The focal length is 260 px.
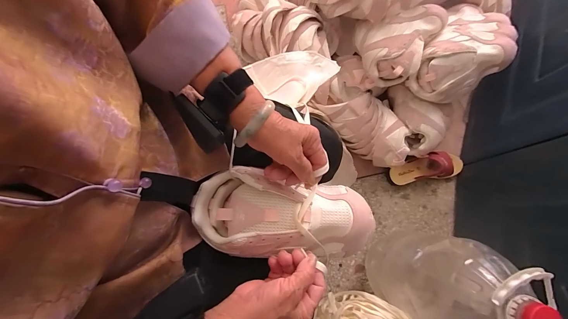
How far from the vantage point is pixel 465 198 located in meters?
0.761

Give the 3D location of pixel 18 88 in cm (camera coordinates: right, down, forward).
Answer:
(-15.1, -4.1, 14.7)

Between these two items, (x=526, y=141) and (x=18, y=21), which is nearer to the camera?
(x=18, y=21)

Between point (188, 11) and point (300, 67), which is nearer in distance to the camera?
point (188, 11)

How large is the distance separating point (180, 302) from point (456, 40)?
767mm

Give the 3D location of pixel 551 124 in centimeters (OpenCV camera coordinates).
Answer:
(57.3, -7.4, 55.3)

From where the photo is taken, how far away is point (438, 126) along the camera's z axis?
69.2 cm

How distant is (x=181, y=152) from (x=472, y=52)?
26.97 inches

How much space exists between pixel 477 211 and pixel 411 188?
17.5 cm

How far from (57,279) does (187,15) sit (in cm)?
24.6

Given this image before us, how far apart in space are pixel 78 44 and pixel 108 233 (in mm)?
145

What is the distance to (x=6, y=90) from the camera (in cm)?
14.2

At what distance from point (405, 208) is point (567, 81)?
1.502 ft

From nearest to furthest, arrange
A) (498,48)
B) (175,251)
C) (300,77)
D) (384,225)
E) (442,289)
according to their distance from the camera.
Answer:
(175,251), (442,289), (300,77), (498,48), (384,225)

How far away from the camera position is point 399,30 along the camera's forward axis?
0.638 metres

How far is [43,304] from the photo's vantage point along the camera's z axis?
0.594ft

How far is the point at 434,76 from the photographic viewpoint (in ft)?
2.077

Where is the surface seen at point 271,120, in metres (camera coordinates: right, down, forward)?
(-0.014, -0.043, 0.285)

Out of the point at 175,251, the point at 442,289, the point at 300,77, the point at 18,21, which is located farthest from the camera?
the point at 300,77

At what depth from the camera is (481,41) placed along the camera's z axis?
24.73 inches

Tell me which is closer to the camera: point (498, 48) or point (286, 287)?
point (286, 287)

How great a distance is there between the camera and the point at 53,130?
6.37 inches

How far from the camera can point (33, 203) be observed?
0.467ft
